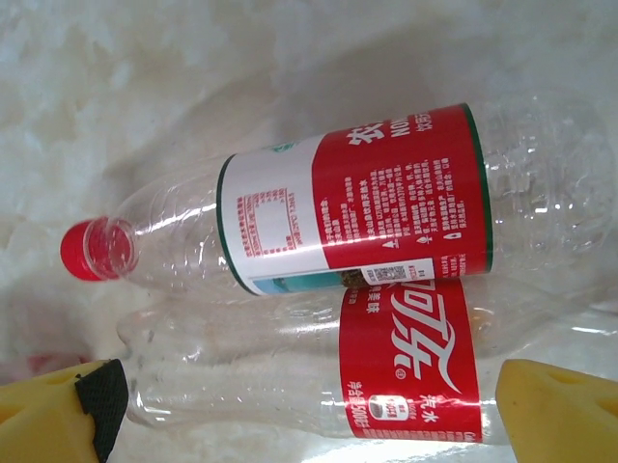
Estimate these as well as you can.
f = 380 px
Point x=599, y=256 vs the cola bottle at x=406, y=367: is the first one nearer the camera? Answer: No
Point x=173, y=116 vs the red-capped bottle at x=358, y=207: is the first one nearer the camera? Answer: No
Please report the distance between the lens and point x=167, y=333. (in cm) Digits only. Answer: 22.6
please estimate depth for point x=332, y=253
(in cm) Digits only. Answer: 13.1
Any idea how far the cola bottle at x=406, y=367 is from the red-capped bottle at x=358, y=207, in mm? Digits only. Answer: 56
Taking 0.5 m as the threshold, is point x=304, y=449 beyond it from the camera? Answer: No
